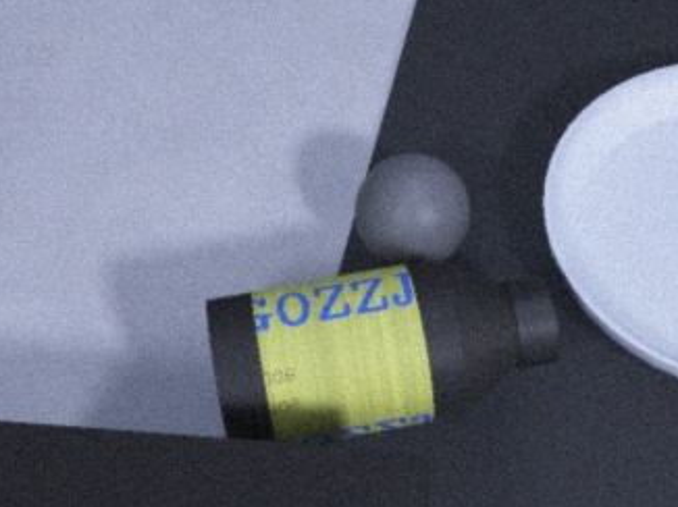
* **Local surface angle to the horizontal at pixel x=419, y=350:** 36 degrees
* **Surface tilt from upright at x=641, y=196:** 90 degrees
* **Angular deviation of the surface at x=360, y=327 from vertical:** 77 degrees
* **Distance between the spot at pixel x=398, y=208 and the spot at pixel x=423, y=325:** 5.8cm
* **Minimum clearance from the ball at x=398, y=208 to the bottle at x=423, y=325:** 1.1cm
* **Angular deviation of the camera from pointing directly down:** 35 degrees
